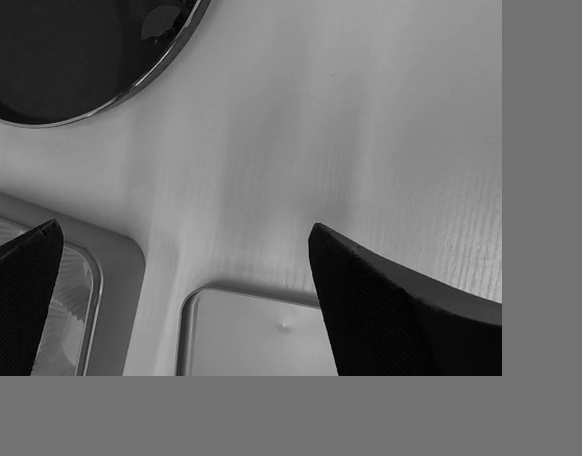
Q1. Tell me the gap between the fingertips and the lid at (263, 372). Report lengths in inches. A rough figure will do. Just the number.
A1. 7

